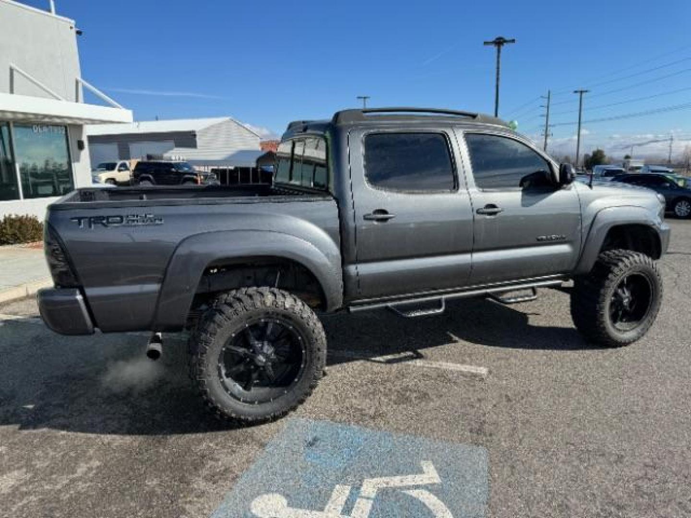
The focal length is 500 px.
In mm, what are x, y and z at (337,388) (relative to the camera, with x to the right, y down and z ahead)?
(-61, 990, 3809)

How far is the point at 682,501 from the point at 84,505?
3.02 meters

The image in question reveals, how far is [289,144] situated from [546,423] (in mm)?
3071

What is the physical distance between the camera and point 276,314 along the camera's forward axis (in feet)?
10.6

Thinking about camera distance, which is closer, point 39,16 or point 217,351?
point 217,351

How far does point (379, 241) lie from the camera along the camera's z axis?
3.51 metres

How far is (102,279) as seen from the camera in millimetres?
2938

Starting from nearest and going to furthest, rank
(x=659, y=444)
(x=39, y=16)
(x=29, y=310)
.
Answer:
1. (x=659, y=444)
2. (x=29, y=310)
3. (x=39, y=16)

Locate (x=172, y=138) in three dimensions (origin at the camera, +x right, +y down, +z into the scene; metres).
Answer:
(-19.45, -13.48, 55.78)

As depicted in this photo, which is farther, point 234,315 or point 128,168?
point 128,168

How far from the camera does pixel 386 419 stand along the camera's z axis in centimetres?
332

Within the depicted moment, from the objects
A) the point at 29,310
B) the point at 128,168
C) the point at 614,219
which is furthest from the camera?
the point at 128,168

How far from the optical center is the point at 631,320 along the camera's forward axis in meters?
4.73

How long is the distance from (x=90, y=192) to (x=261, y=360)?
88.3 inches

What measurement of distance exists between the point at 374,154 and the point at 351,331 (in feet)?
6.88

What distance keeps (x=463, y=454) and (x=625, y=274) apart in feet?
8.30

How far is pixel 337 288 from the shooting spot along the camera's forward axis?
3443mm

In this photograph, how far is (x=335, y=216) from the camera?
11.1 feet

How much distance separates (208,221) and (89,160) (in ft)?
41.4

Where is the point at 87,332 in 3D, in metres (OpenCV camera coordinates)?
(-1.55, 0.44, 2.98)

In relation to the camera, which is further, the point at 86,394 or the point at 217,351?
the point at 86,394

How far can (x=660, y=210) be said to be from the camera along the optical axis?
4672 millimetres

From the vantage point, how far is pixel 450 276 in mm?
3832
